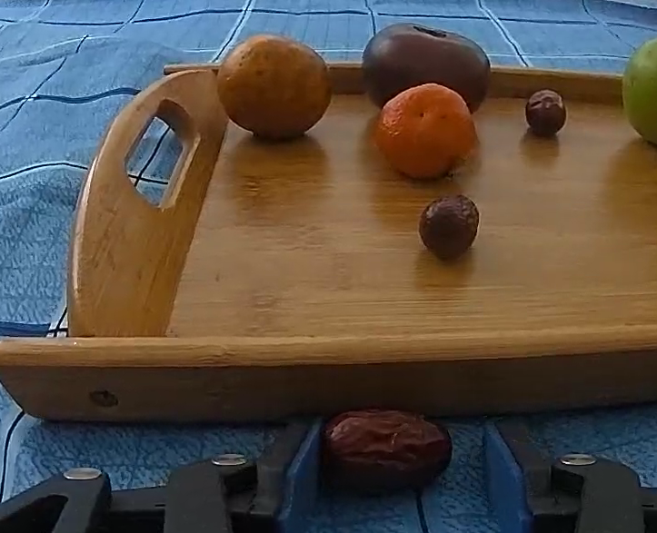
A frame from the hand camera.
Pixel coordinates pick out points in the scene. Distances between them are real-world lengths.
- Find the distance between pixel (444,254) and pixel (320,17). Don't use digits.
- Three hundred eighty millimetres.
- I wonder if pixel (493,272) is further away from the camera than pixel (310,140).
- No.
- I wonder if pixel (444,254) is further away from the camera than pixel (49,495).
- Yes.
- Let me know the depth of pixel (320,17). Don't use digits.
- Five hundred forty-six millimetres.
- What's the as-the-crow-flies distance from pixel (49,495) to pixel (332,212)? Don't use digits.
- One hundred eighty-six millimetres.
